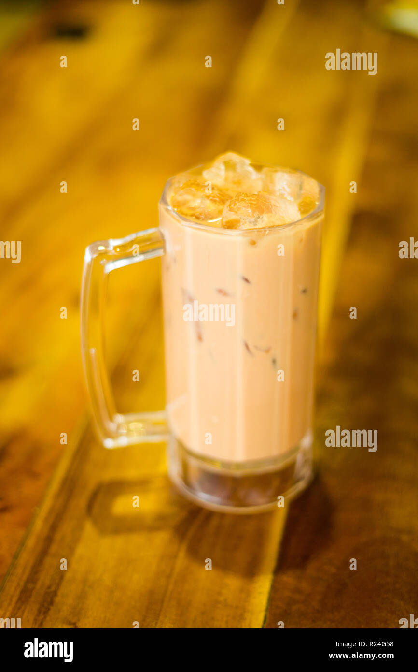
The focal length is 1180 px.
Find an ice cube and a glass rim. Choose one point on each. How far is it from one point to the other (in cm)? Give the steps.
Ice cube: pixel (259, 211), depth ≈ 54.8 cm
Glass rim: pixel (245, 231), depth ≈ 54.2 cm
Difference in the image plane ≈ 1.2 cm
Depth difference = 54.8 - 54.2 = 0.6 cm
Total distance = √(difference in the image plane² + depth difference²) = √(1.2² + 0.6²) = 1.3 cm
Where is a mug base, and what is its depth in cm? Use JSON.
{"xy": [240, 478], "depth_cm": 61.1}
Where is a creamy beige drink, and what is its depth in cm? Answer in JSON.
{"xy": [240, 325], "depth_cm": 57.0}
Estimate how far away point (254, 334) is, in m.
0.574
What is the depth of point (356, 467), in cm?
63.1
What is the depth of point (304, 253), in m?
0.565
